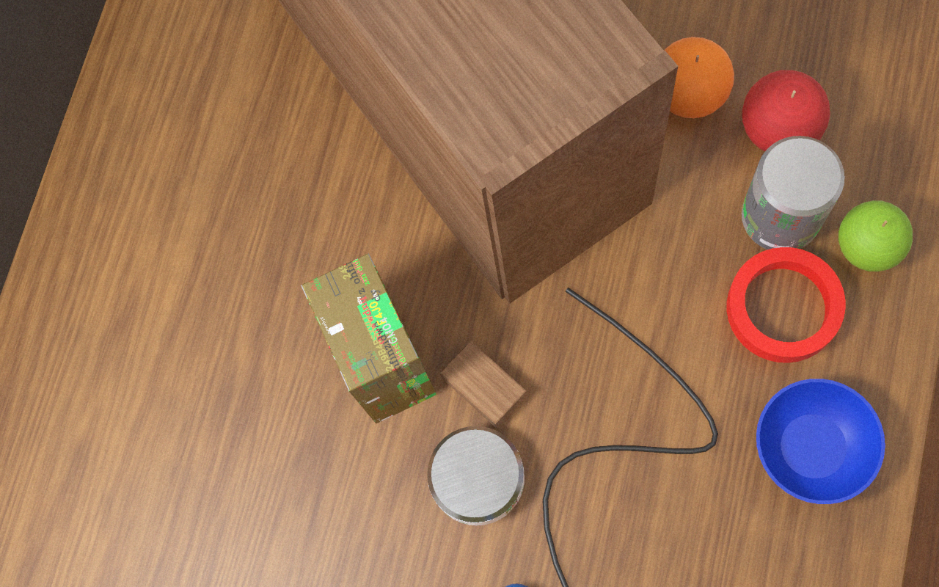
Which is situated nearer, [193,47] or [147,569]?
[147,569]

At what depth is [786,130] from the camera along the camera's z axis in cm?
114.7

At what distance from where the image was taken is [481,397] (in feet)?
3.73

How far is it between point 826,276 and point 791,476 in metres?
0.18

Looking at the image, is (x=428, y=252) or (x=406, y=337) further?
(x=428, y=252)

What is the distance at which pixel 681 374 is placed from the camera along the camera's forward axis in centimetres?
115.7

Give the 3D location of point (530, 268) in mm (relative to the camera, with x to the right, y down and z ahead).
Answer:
(54, -23, 1128)

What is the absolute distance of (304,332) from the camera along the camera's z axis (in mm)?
1195

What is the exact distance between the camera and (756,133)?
1.17 metres

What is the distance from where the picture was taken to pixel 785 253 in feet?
3.79

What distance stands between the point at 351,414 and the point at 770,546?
0.39 m

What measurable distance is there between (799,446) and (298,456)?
45.2 centimetres

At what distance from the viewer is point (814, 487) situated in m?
1.11

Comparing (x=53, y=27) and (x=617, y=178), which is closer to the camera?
(x=617, y=178)

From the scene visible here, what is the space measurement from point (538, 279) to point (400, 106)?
0.823ft

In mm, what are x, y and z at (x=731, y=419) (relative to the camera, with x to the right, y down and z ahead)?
(236, 113, 1143)

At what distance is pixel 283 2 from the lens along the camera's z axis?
1.26 meters
